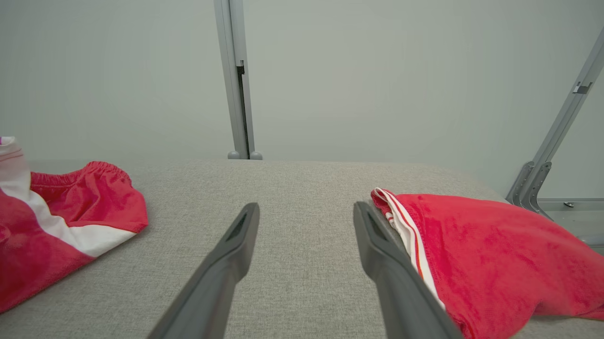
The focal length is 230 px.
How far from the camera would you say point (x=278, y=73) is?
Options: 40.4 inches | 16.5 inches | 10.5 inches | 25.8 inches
25.8 inches
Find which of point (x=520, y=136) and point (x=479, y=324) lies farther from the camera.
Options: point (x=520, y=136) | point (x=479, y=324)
point (x=520, y=136)
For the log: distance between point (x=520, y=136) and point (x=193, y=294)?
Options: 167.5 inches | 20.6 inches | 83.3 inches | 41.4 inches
41.4 inches
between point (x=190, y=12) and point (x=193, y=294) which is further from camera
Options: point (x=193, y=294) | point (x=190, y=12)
point (x=190, y=12)
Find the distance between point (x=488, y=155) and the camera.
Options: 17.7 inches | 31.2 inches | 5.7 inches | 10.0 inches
31.2 inches
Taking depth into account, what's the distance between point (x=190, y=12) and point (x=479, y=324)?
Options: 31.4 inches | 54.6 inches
31.4 inches
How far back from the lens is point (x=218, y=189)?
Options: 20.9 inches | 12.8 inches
12.8 inches
